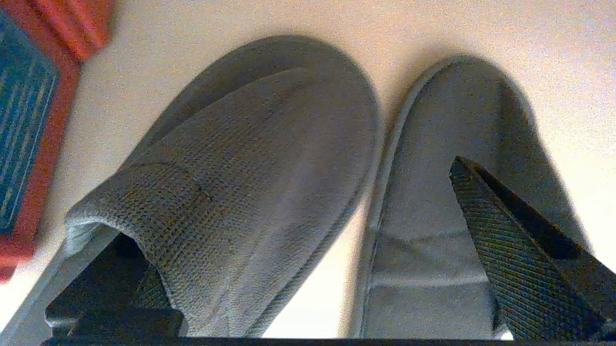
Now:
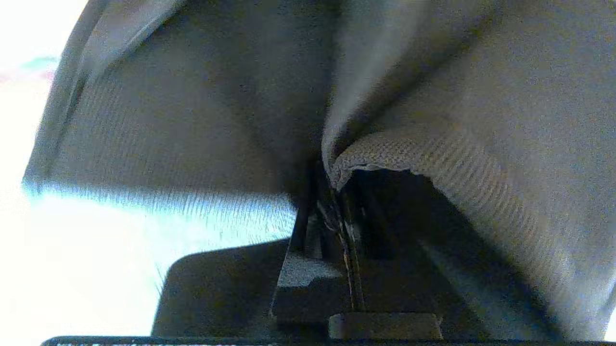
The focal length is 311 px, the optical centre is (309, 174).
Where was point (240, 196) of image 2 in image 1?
out of view
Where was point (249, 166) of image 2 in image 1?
out of view
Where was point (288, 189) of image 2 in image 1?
out of view
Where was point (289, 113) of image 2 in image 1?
out of view
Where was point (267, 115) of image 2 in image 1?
out of view
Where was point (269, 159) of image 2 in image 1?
out of view
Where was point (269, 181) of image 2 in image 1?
out of view
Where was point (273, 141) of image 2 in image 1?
out of view
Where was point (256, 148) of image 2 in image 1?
out of view
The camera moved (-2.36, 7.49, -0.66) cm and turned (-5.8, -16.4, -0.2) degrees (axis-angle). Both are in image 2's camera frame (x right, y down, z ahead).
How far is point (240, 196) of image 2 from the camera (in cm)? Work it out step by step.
Match in image 1: out of view, so can't triangulate
Depth ≈ 11.5 cm
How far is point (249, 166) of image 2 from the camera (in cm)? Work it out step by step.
Match in image 1: out of view, so can't triangulate
Depth ≈ 11.4 cm
